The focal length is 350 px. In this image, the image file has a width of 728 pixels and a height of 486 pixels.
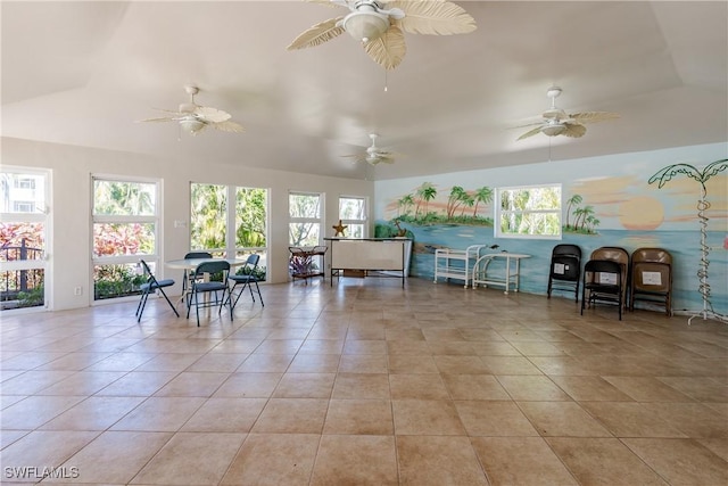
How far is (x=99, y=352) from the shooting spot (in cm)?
353

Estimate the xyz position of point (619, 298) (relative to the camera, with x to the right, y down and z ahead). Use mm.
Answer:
(3637, 794, 4969)

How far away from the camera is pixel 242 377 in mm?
2992

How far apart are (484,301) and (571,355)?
8.43ft

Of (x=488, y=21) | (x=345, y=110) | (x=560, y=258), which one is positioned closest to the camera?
(x=488, y=21)

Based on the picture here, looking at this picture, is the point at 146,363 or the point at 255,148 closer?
the point at 146,363

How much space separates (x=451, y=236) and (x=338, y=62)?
541 centimetres

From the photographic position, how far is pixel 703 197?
5.02 meters

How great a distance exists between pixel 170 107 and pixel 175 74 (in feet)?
3.57

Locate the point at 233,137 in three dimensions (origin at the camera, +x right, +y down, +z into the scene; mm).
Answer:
(-2259, -1835, 6051)

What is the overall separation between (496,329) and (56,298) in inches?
246

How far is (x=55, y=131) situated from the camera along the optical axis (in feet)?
15.9

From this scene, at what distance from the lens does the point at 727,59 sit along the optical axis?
326 cm

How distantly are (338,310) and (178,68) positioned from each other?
367 centimetres

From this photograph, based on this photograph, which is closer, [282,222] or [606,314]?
[606,314]

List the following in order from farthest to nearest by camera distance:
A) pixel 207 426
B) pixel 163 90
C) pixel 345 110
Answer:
pixel 345 110, pixel 163 90, pixel 207 426

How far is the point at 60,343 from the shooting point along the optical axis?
12.4 ft

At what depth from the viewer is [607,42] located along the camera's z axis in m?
3.10

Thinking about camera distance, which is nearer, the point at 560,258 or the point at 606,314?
the point at 606,314

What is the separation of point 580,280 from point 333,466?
5886 mm

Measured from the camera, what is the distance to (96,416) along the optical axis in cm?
237

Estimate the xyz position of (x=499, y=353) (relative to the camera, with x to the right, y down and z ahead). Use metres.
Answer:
(1.39, 1.13, 3.57)

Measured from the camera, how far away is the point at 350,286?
24.5 ft
